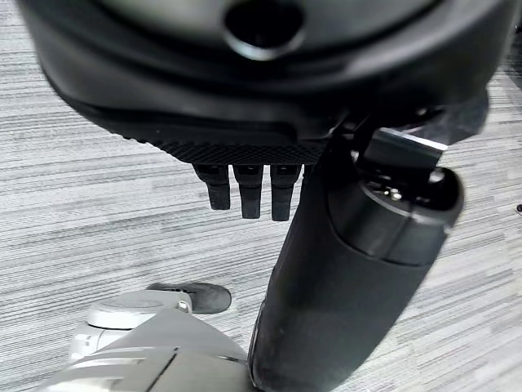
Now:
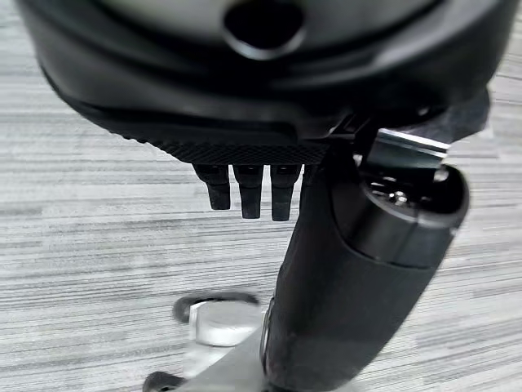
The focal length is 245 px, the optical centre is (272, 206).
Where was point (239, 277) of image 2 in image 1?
[202, 268]
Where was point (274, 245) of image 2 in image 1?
[234, 231]
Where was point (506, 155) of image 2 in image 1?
hidden
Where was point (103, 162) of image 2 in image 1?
[32, 167]
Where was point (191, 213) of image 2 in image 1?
[140, 210]
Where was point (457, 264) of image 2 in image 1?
hidden
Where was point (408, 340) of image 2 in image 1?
hidden
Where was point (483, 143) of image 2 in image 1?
hidden
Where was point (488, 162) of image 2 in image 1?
hidden
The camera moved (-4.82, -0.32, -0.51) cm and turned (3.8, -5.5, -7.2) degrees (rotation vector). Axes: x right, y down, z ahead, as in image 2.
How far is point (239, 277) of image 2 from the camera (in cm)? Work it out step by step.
Match in image 1: (202, 268)
Lens distortion: small
With the camera's turn undone = (202, 268) rotated by (-3.8, 5.5, 7.2) degrees = (218, 276)
Shift in x = 218 - 239 = -21 px
Pixels from centre = 218 - 272 = -54 px
Depth = (focal length · move right - pixels from centre · move ahead) / shift = (245 · (-4.82) - (-54) · (-0.51)) / (-21) = (-1180.9 - 27.54) / (-21) = -1208.44 / (-21) = 57.5 cm
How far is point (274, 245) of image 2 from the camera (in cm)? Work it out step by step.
Match in image 1: (234, 231)
Lens distortion: small
With the camera's turn undone = (234, 231) rotated by (-3.8, 5.5, 7.2) degrees = (254, 244)
Shift in x = 254 - 274 = -20 px
Pixels from centre = 254 - 272 = -18 px
Depth = (focal length · move right - pixels from centre · move ahead) / shift = (245 · (-4.82) - (-18) · (-0.51)) / (-20) = (-1180.9 - 9.18) / (-20) = -1190.08 / (-20) = 59.5 cm
